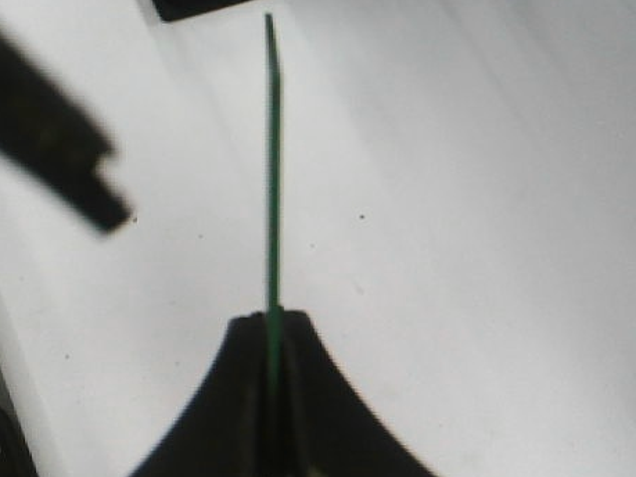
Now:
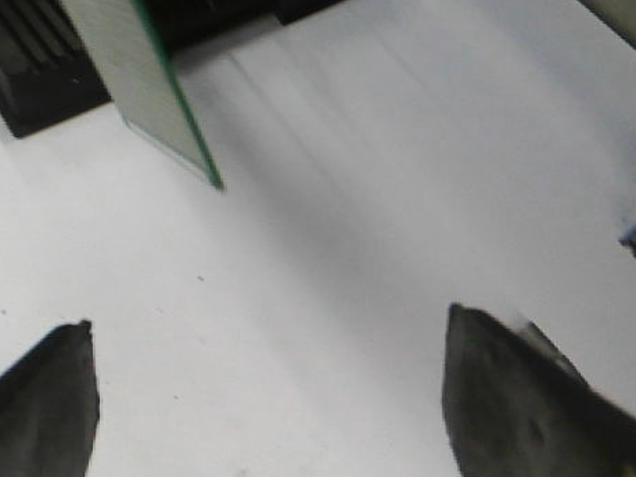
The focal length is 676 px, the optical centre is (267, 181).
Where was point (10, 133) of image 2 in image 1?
[156, 14]
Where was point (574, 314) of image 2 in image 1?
out of view
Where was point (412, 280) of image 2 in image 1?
[614, 263]
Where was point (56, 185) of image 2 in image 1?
[205, 82]
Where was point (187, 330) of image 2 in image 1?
[344, 278]
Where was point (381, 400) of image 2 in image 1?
[567, 400]
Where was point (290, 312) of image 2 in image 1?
[465, 277]
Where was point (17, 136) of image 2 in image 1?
[164, 18]
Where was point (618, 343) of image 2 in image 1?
out of view
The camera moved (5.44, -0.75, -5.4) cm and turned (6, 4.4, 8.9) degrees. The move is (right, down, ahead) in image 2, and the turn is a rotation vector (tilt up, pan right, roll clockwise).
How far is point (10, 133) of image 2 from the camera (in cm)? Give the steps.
Same point in image 1: (156, 14)
Lens distortion: small
With the camera's turn undone = (156, 14) rotated by (-6, -4.4, -8.9) degrees = (86, 108)
Disparity in x = 86 - 10 = 76 px
Pixels from centre = 86 - 267 = -181 px
Depth = (focal length * move right - pixels from centre * move ahead) / disparity = (676 * 5.44 - (-181) * (-5.4)) / 76 = (3677.44 - 977.4) / 76 = 2700.04 / 76 = 35.5 cm
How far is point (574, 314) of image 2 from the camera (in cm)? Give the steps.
Same point in image 1: out of view, so can't triangulate
Depth by eye: about 34.7 cm
